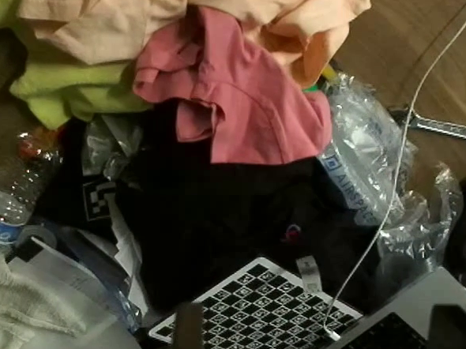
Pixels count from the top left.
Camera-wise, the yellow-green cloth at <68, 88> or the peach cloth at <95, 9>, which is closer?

peach cloth

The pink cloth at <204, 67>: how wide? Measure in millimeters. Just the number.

116

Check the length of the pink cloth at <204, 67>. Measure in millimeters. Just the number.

201

